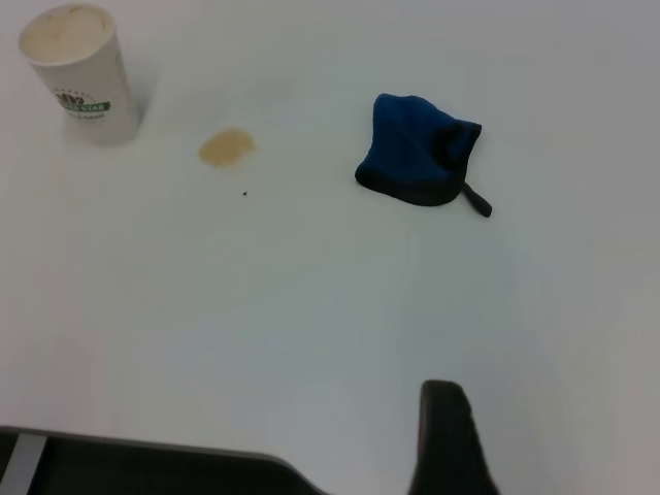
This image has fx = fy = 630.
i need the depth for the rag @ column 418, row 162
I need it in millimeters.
593

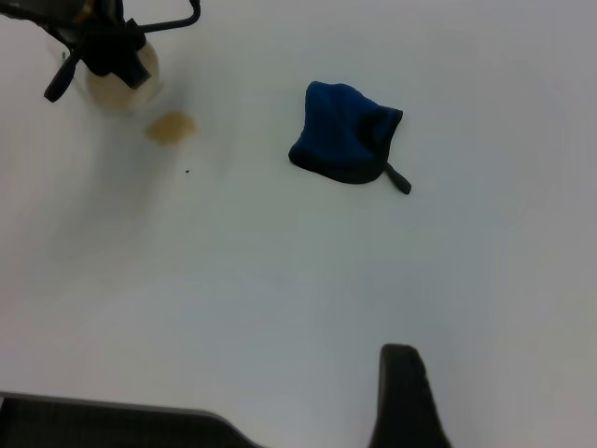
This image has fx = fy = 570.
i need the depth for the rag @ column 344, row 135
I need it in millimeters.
599

